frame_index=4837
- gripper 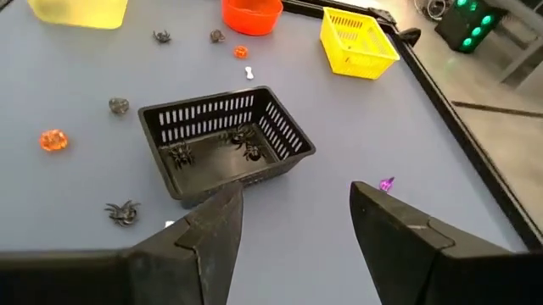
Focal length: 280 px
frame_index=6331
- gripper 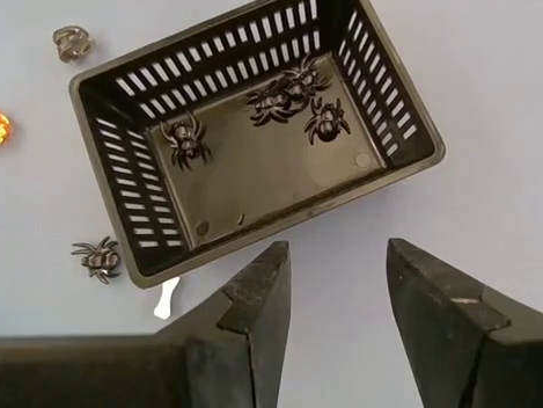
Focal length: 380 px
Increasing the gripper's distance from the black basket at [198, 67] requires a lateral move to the right.
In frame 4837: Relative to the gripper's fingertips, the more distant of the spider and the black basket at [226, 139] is the black basket.
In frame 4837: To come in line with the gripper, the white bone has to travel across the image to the right.
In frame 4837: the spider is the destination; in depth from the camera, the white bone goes closer
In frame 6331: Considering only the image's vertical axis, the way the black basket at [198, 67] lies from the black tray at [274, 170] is up.
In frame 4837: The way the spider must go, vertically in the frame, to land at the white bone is up.
